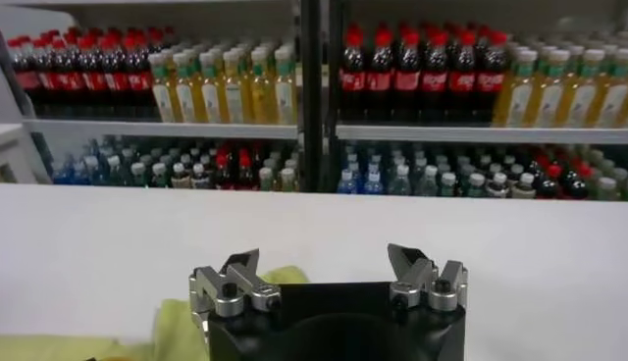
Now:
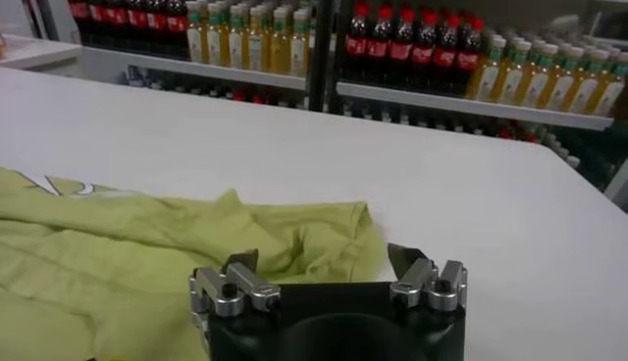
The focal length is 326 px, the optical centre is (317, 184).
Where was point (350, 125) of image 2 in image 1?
[369, 209]
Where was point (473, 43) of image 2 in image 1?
[496, 61]
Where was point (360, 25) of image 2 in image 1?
[355, 56]
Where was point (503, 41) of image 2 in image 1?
[534, 54]
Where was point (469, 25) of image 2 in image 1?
[485, 40]
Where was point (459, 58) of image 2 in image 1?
[481, 80]
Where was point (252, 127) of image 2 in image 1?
[221, 238]
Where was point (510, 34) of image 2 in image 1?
[536, 44]
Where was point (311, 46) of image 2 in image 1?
[299, 86]
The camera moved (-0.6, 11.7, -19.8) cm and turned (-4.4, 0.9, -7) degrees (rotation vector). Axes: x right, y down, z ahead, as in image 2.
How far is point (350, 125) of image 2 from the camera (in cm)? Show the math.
In image 1: (369, 209)
Lens distortion: small
With the camera's turn undone = (369, 209) rotated by (4.4, -0.9, 7) degrees = (362, 190)
Disparity in y = 190 − 125 = 65 px
Pixels from centre = 190 − 184 = 6 px
Depth = (focal length × move down − pixels from centre × move ahead) ÷ disparity = (326 × 11.7 − 6 × (-19.8)) ÷ 65 = (3814.2 − (-118.8)) ÷ 65 = 3933 ÷ 65 = 60.5 cm
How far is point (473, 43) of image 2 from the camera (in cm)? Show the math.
In image 1: (496, 61)
Lens distortion: small
With the camera's turn undone = (496, 61) rotated by (4.4, -0.9, 7) degrees = (510, 56)
Disparity in x = 510 − 473 = 37 px
Pixels from centre = 510 − 317 = 193 px
Depth = (focal length × move right − pixels from centre × move ahead) ÷ disparity = (326 × (-0.6) − 193 × (-19.8)) ÷ 37 = (-195.6 − (-3821.4)) ÷ 37 = 3625.8 ÷ 37 = 98.0 cm
